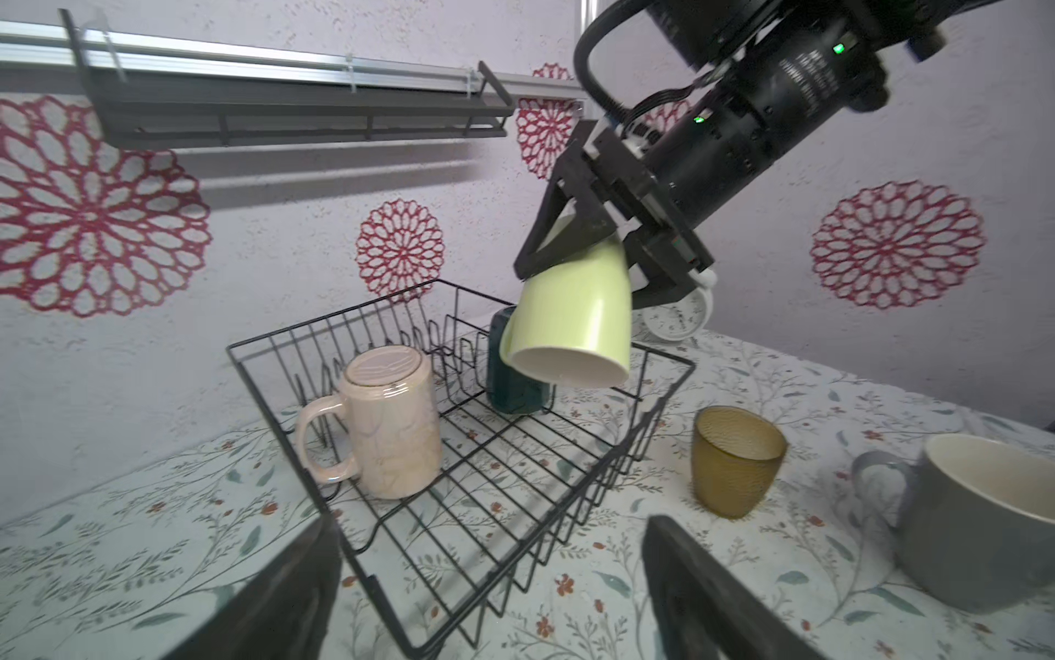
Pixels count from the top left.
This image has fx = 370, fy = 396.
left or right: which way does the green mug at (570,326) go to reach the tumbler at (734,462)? right
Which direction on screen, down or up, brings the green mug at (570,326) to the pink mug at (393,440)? down
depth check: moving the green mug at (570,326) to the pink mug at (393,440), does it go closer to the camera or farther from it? farther
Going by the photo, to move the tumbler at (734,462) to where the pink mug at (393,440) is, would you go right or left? left
